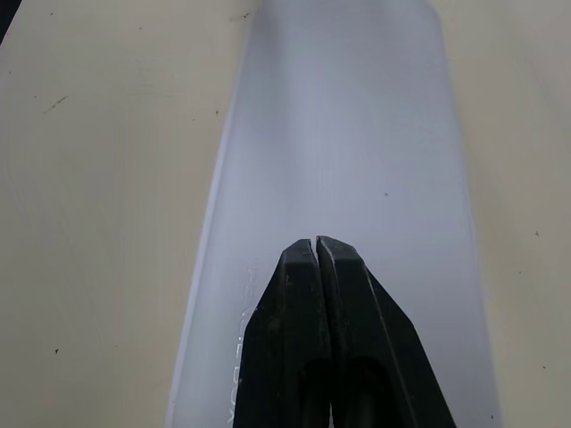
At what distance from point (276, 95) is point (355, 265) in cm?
11.3

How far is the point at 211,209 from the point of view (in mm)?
139

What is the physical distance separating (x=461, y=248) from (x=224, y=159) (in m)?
0.10

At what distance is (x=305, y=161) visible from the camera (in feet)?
0.48

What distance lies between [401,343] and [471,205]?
0.10 m

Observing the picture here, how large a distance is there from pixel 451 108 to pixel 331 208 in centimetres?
7.9

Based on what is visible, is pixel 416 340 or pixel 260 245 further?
pixel 260 245

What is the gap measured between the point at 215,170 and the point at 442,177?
0.09 metres

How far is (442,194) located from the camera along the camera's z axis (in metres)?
0.14

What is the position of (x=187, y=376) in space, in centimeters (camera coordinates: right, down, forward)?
(-3.0, 5.2, 11.2)

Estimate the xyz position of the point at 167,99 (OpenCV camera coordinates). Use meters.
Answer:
(-0.056, -0.057, 0.169)

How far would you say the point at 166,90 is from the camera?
172mm

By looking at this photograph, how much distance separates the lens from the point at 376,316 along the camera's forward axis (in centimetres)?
6.3

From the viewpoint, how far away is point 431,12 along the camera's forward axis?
0.629ft

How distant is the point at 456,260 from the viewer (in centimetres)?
12.8

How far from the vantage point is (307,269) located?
73 millimetres

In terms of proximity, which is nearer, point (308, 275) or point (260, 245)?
point (308, 275)

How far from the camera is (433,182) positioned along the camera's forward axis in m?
0.14

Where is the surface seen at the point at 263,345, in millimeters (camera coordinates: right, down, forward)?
(-3, 23, 61)
